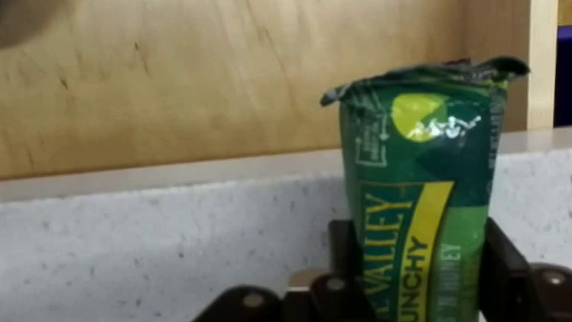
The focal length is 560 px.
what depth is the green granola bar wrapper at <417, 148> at 133 millimetres
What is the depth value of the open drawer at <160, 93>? 339 millimetres
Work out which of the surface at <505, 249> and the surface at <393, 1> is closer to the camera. the surface at <505, 249>
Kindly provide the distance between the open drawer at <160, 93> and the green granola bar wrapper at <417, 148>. 235 millimetres
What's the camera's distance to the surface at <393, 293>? 147 millimetres
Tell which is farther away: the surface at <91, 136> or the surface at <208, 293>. the surface at <91, 136>
